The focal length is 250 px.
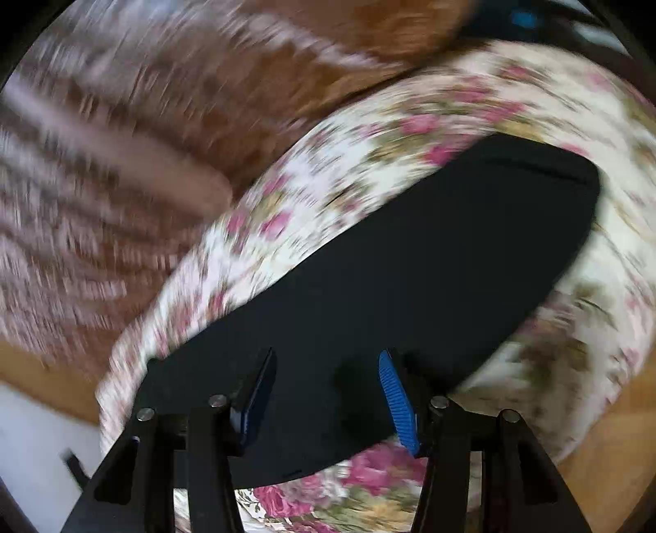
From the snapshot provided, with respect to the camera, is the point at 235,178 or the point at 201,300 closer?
the point at 201,300

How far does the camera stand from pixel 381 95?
0.373 m

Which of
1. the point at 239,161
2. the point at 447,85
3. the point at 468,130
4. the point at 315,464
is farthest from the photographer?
the point at 239,161

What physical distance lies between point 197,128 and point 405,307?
1.725 ft

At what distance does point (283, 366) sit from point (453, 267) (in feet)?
0.470

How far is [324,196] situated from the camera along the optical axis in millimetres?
318

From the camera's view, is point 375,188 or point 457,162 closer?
point 457,162

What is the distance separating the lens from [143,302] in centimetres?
65.8

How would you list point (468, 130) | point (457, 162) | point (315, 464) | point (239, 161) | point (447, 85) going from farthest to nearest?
point (239, 161)
point (447, 85)
point (468, 130)
point (457, 162)
point (315, 464)

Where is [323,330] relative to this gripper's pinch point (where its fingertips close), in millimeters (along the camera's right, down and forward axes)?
(-3, -3, 55)

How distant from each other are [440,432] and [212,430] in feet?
0.223

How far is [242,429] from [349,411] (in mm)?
95

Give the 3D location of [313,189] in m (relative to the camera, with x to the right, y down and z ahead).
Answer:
(-0.019, -0.138, 0.346)

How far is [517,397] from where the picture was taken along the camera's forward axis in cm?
9.5

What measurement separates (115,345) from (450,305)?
43.32 inches

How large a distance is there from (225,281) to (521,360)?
0.381 meters

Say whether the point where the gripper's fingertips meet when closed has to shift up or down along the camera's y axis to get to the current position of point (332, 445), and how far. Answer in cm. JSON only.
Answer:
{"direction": "down", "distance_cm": 6.8}

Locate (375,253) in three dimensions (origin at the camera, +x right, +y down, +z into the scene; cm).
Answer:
(3.7, -2.4, 19.0)

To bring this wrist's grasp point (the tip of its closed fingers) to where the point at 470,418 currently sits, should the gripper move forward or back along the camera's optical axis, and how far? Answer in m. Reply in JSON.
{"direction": "back", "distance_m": 0.062}

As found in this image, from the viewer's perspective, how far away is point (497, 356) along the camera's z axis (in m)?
0.111

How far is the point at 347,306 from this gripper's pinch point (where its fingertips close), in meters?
0.059

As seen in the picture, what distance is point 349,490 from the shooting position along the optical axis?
0.123 metres

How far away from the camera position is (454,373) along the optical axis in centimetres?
12.3

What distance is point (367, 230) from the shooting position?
0.679 ft

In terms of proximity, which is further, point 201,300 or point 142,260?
point 142,260

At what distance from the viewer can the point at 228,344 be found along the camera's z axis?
234 mm

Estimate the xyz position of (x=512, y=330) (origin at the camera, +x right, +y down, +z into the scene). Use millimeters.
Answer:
(104, 26, 112)
